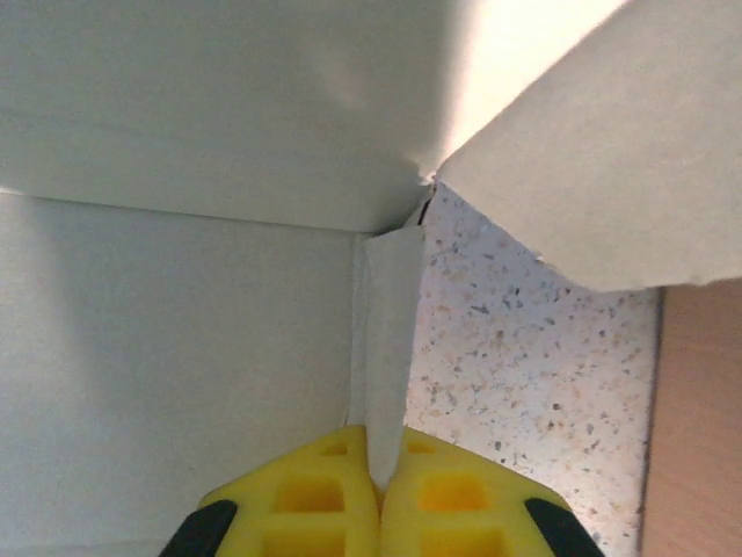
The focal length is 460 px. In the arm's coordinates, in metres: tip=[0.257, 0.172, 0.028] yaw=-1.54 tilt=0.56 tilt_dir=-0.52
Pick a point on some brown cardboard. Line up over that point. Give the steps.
Brown cardboard: at (693, 484)
Where the gripper would land: (349, 419)
Error right in the image ≈ 0.092 m
Error up in the image ≈ -0.022 m
Image right, in the arm's axes = (cos(yaw), sin(yaw)) = (cos(-1.54), sin(-1.54)) = (0.031, -1.000)
Image up, in the arm's axes = (-sin(yaw), cos(yaw)) = (1.000, 0.031)
Move = error right × image right + error up × image up = 0.092 × (0.031, -1.000) + (-0.022) × (1.000, 0.031) = (-0.019, -0.093) m
Target = tip + move = (0.257, 0.172) + (-0.019, -0.093) = (0.238, 0.079) m
Distance to move = √((-0.019)² + (-0.093)²) = 0.095 m
Lined up to begin with (within 0.02 m)? 0.095 ≥ 0.02, so no
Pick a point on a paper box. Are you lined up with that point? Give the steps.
Paper box: at (181, 347)
Where the gripper would land: (349, 419)
Error right in the image ≈ -0.040 m
Error up in the image ≈ 0.020 m
Image right, in the arm's axes = (cos(yaw), sin(yaw)) = (cos(-1.54), sin(-1.54)) = (0.031, -1.000)
Image up, in the arm's axes = (-sin(yaw), cos(yaw)) = (1.000, 0.031)
Move = error right × image right + error up × image up = -0.040 × (0.031, -1.000) + 0.020 × (1.000, 0.031) = (0.019, 0.041) m
Target = tip + move = (0.257, 0.172) + (0.019, 0.041) = (0.276, 0.213) m
Distance to move = √(0.019² + 0.041²) = 0.045 m
Lined up (within 0.02 m)? 0.045 ≥ 0.02, so no
